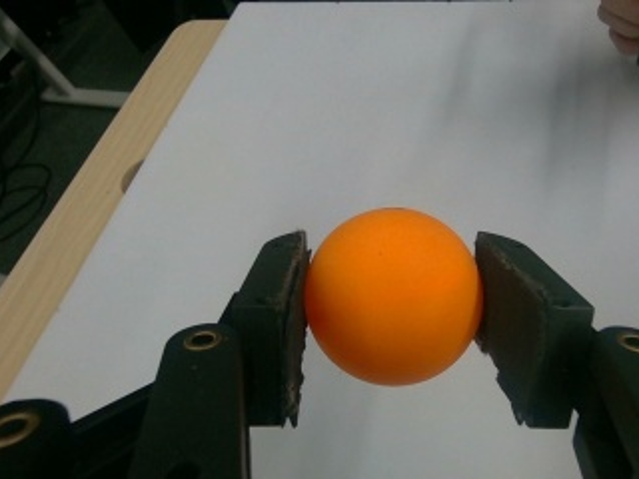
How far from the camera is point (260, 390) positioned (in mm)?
75

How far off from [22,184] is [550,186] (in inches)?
67.39

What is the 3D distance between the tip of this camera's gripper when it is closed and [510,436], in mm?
194

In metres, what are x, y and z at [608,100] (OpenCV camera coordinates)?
(0.237, -0.114, 0.336)

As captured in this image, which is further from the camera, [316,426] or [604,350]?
[316,426]

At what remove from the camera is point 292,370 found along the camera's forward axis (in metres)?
0.08

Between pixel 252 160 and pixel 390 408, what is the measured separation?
0.801 ft

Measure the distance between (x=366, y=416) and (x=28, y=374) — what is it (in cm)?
26.3

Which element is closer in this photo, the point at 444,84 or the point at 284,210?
the point at 284,210

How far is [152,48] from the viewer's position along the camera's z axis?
59.21 inches

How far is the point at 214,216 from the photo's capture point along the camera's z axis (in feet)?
1.25

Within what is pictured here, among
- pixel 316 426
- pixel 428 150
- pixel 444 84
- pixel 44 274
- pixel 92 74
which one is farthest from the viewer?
pixel 92 74

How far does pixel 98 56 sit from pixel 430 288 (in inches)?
83.29

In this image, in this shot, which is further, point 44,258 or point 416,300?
point 44,258

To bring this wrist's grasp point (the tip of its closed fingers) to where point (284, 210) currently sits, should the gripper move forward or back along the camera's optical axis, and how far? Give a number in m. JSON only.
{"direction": "forward", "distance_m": 0.251}

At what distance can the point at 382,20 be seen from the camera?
0.45 meters

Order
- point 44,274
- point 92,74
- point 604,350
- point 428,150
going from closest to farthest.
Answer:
point 604,350 < point 428,150 < point 44,274 < point 92,74

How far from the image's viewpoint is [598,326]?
25.9 centimetres

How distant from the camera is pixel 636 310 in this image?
258mm

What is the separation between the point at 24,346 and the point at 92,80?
1.67 metres

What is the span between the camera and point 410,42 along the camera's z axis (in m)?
0.42

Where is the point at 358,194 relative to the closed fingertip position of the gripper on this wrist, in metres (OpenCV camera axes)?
(0.014, -0.044, 0.241)

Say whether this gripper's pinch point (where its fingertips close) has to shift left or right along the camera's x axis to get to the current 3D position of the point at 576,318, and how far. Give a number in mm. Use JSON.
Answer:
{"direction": "right", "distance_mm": 20}

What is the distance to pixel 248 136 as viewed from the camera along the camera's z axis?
416mm

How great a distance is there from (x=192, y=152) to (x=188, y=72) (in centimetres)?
15.2

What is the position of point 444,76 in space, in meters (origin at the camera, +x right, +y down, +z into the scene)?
(0.116, -0.150, 0.392)

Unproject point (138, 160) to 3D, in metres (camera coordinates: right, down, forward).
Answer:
(-0.188, -0.083, 0.469)
